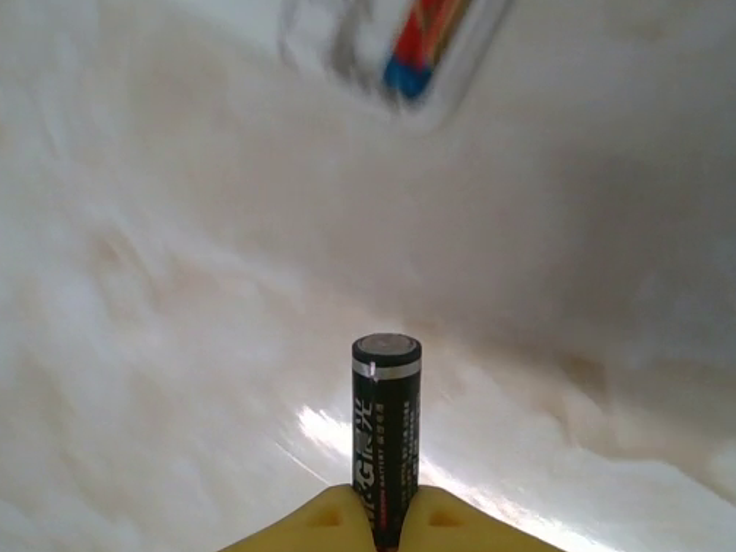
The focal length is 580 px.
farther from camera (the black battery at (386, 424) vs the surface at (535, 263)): surface at (535, 263)
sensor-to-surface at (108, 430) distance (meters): 0.174
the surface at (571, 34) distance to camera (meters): 0.116
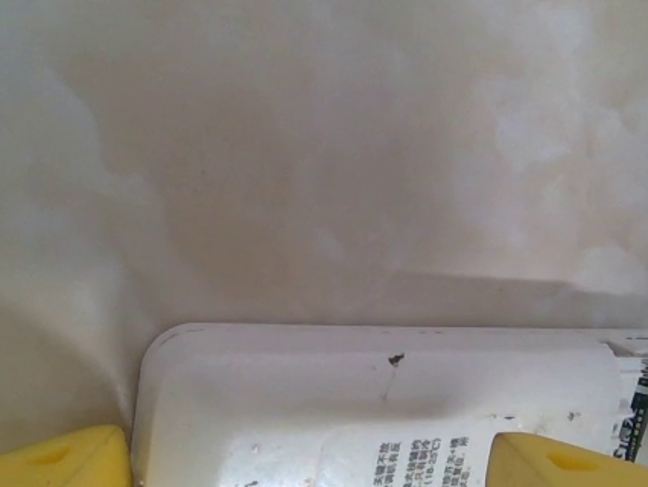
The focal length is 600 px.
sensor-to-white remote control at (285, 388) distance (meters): 0.089
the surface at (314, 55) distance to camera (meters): 0.098
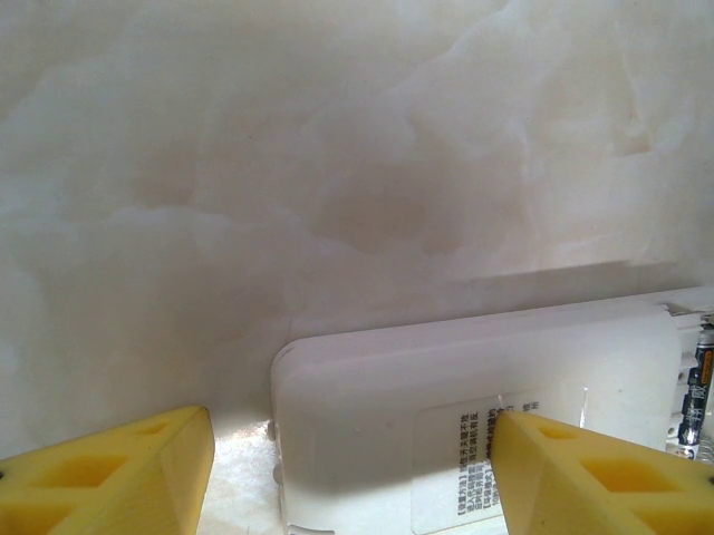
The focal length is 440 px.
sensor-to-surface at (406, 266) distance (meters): 0.099
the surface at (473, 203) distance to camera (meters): 0.100
